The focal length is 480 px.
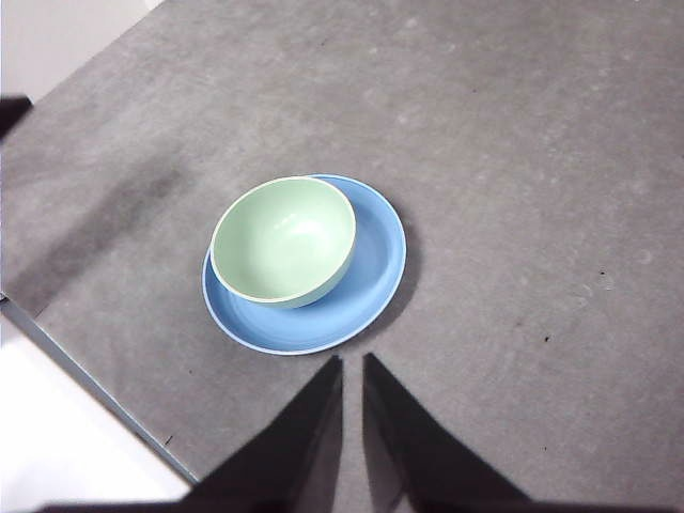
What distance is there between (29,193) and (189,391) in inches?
14.93

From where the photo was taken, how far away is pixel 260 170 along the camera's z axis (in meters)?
0.567

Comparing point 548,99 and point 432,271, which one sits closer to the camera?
point 432,271

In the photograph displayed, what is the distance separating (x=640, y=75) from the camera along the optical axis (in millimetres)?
534

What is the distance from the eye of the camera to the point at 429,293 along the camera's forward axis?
441 millimetres

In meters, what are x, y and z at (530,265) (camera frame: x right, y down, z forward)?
(0.163, 0.010, 0.438)

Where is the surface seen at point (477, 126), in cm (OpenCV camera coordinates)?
(14.1, -14.3, 53.9)

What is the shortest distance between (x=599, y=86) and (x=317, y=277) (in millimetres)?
379

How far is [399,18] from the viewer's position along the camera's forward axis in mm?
670

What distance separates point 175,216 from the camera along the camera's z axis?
553mm

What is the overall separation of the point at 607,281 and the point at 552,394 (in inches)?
4.52

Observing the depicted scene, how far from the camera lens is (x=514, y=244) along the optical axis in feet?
1.484

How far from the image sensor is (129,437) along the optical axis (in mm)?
424

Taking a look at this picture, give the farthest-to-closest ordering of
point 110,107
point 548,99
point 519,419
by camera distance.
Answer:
point 110,107
point 548,99
point 519,419

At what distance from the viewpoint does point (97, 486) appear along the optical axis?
1.331 ft

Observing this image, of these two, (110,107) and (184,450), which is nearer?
(184,450)

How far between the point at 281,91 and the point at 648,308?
0.486 metres
